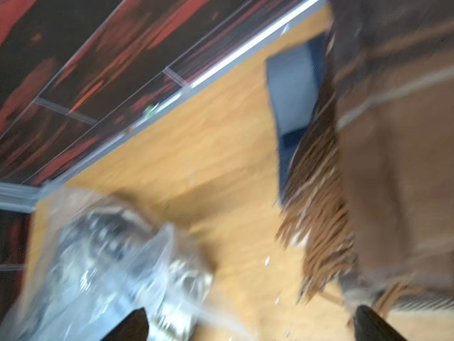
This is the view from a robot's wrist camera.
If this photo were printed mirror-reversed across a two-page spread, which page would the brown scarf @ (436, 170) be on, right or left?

left

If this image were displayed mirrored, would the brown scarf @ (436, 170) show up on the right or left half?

left

